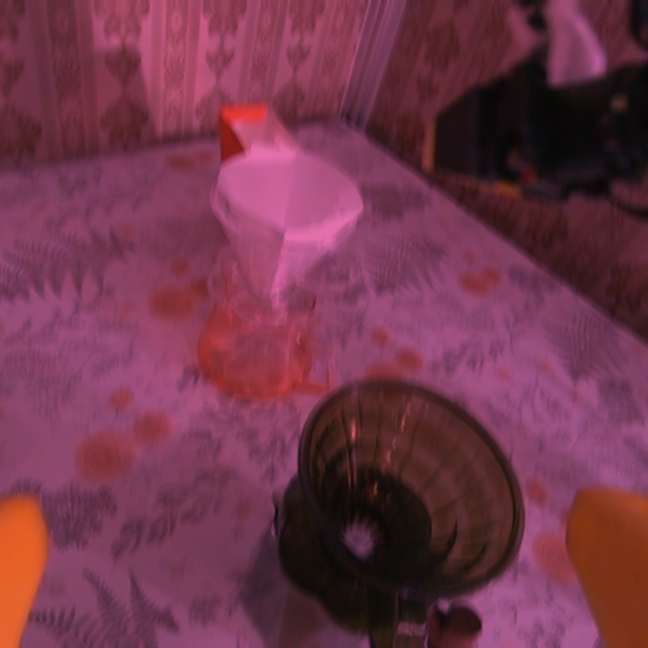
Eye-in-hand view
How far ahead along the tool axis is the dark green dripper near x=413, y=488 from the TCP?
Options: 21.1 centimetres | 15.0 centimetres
15.0 centimetres

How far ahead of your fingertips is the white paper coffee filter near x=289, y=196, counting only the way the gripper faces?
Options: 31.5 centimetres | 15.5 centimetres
31.5 centimetres

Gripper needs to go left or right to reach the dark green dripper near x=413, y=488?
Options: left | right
right

